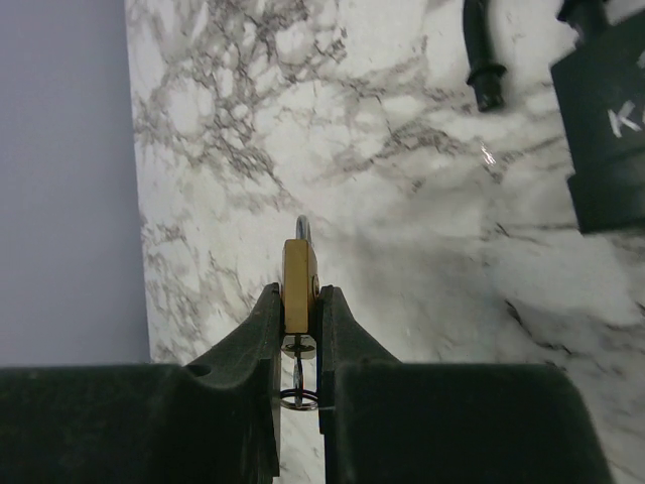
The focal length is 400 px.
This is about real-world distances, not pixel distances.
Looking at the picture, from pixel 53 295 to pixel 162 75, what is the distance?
0.351 meters

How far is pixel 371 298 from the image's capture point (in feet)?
0.656

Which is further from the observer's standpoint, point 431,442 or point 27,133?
point 27,133

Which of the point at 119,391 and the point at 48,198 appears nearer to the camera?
the point at 119,391

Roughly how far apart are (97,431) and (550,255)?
13.7cm

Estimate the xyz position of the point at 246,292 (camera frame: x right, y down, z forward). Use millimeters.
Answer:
(-62, 38, 310)

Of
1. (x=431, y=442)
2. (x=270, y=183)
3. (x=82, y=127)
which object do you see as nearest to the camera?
(x=431, y=442)

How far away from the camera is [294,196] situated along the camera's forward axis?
24.4 cm

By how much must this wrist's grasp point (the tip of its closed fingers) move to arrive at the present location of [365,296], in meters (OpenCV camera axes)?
(0.026, 0.007, 0.054)

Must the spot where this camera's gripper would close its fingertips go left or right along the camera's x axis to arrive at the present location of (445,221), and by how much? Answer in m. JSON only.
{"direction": "right", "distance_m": 0.055}

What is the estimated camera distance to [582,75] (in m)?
0.097

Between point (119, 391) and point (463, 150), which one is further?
point (463, 150)

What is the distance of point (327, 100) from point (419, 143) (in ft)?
0.223

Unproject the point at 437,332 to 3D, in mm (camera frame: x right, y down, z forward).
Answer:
(48, 38, 170)

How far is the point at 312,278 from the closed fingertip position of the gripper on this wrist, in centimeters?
2.2

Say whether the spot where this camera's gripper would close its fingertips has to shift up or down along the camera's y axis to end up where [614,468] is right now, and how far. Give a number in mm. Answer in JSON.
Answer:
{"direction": "down", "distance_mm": 50}

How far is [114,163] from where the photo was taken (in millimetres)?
568

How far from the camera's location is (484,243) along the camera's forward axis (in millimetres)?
148

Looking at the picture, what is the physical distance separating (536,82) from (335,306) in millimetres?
98

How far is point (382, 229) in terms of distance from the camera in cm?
18.9

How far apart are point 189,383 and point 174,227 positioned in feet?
1.382

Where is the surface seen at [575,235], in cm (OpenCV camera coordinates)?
(7.9, -0.3, 12.4)

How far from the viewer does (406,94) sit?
169 mm

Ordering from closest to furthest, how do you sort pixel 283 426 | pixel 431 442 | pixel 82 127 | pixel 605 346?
pixel 431 442, pixel 283 426, pixel 605 346, pixel 82 127

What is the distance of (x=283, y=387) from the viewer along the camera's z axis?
9.4 cm

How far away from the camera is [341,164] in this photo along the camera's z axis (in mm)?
207

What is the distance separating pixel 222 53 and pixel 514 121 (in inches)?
9.57
